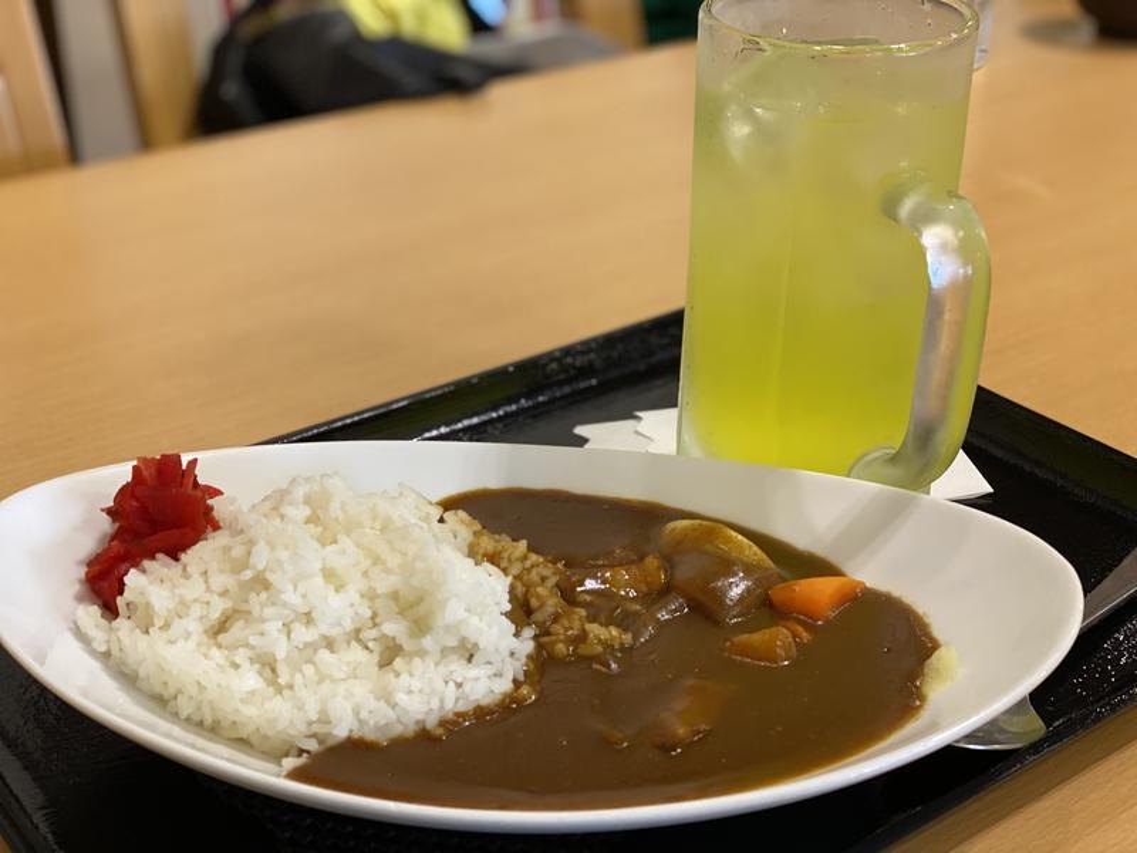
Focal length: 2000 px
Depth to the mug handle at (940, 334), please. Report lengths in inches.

approx. 22.5 in

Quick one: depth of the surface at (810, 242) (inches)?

approx. 24.5 in

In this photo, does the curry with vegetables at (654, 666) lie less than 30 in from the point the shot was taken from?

yes

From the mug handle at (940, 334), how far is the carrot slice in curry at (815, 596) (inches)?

approx. 3.3 in

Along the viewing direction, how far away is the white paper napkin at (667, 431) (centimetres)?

approx. 70.8 cm

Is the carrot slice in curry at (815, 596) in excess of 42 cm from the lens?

yes

